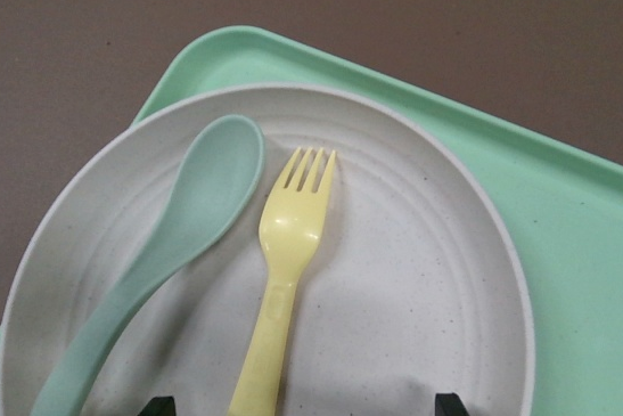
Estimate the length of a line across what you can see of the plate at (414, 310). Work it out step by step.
True size: about 19.5 cm
Edges: (8, 301), (529, 301)
Size in pixels = 529 - 8 = 521 px
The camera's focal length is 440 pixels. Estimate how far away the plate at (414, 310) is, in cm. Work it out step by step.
Distance from the camera = focal length * true size / size in pixels = 440 * 19.5 / 521 = 16.5 cm
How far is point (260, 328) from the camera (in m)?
0.174
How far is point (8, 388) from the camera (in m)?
0.167
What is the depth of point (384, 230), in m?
0.180
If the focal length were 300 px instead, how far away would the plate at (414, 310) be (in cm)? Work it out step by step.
Distance from the camera = focal length * true size / size in pixels = 300 * 19.5 / 521 = 11.2 cm
